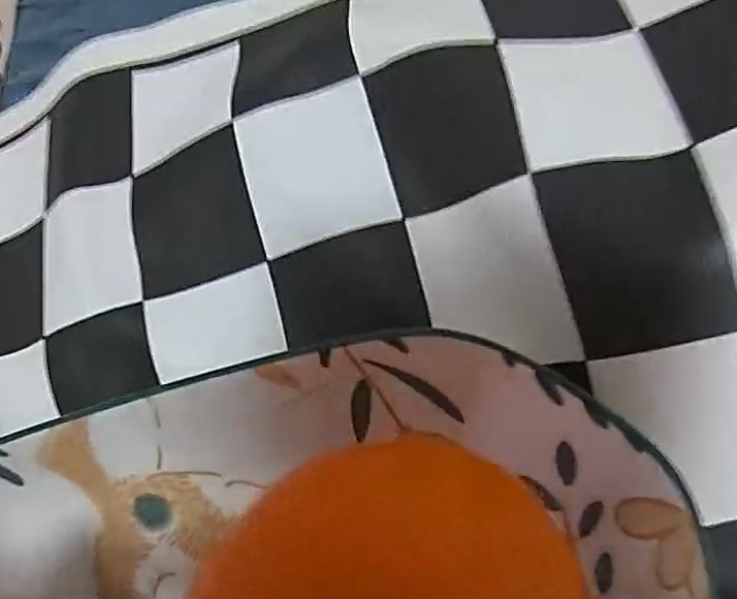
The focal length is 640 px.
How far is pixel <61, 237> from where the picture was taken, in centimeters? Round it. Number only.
18
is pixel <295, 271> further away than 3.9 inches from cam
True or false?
true
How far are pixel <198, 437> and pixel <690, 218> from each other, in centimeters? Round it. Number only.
12
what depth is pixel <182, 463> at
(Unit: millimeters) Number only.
148
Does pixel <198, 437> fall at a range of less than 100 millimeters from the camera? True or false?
false
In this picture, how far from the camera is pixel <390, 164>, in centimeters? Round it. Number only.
16
